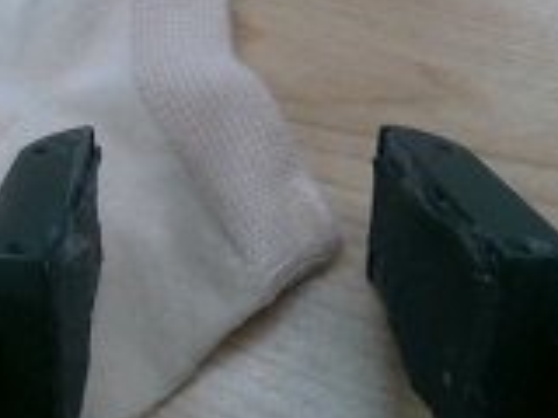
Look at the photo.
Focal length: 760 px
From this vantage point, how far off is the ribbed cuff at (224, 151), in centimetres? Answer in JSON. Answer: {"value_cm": 11.8}
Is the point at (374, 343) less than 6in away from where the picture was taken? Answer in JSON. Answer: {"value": true}
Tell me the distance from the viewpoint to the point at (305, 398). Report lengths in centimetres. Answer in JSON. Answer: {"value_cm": 10.5}
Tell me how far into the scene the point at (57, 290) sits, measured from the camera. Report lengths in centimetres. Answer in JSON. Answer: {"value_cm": 6.9}
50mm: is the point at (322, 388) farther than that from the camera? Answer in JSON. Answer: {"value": true}
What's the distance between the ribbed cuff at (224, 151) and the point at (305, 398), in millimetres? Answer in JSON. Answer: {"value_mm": 38}
